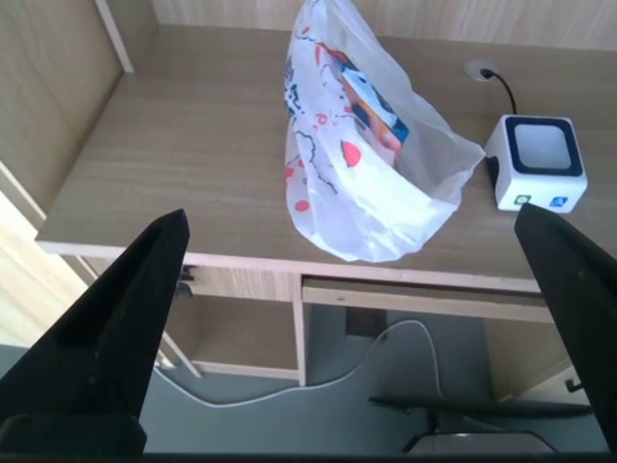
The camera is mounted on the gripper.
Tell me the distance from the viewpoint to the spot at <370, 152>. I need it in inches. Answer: About 16.6 in
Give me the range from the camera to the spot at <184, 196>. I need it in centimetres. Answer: About 54.5 cm
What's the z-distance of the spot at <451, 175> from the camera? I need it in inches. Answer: About 20.9 in
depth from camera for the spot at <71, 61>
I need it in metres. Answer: About 0.575 m
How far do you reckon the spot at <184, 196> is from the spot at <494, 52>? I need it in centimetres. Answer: About 58.7 cm
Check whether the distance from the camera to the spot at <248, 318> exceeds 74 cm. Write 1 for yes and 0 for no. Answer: 1
